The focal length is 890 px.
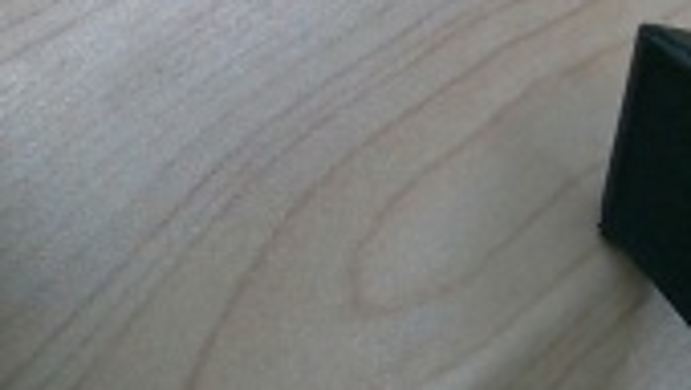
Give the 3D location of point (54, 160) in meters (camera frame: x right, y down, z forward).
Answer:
(-0.035, -0.004, 0.102)

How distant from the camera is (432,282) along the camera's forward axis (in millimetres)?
105

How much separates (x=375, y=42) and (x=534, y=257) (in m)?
0.033

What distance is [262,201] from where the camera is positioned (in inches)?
4.13

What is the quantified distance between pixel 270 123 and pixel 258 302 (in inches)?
0.87

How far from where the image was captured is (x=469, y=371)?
103 millimetres

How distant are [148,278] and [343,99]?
33 mm

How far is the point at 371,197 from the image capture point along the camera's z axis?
107 millimetres

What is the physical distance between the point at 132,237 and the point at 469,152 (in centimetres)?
4.2

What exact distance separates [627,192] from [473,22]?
0.030m

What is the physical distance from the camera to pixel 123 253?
0.329 feet

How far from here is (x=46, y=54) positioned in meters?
0.106

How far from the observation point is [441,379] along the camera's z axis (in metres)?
0.102

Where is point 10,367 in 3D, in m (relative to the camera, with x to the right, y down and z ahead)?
(-0.037, 0.019, 0.094)

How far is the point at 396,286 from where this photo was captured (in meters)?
0.105

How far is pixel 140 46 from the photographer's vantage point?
10.8 centimetres

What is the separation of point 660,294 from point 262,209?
47 mm

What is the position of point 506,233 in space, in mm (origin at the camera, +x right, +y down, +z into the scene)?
(18, 4, 109)
